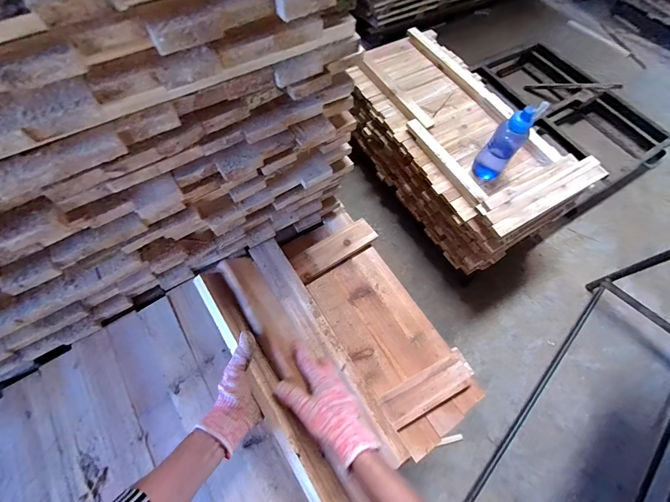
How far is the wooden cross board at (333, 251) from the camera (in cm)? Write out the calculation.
Edge pixels: (296, 273), (371, 227)
Physical size: about 20.4 cm
Size in pixels = sqrt((371 - 296)^2 + (273 - 227)^2) = 88 px
Focal length: about 310 px
Distance = focal length * physical size / size in pixels = 310 * 20.4 / 88 = 71.9 cm
